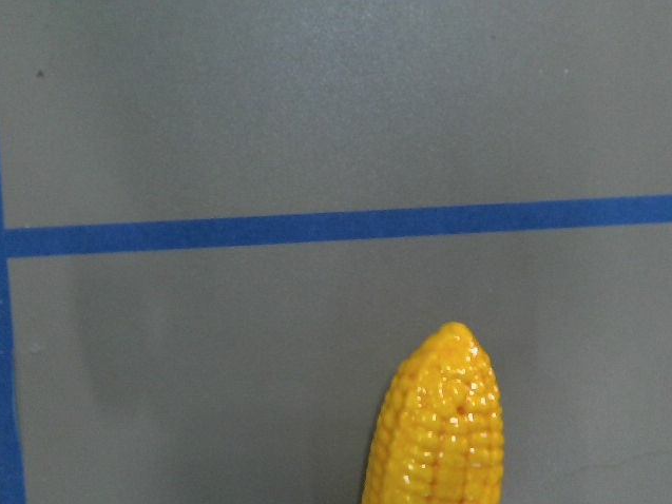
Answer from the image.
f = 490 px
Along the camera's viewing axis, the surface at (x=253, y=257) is 17.0 centimetres out.
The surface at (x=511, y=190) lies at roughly 17.2 centimetres from the camera.
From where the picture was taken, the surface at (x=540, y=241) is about 17.4 centimetres away.
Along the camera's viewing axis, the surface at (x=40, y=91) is 16.4 centimetres out.
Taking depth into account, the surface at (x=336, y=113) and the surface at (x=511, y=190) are 6.7 centimetres apart.
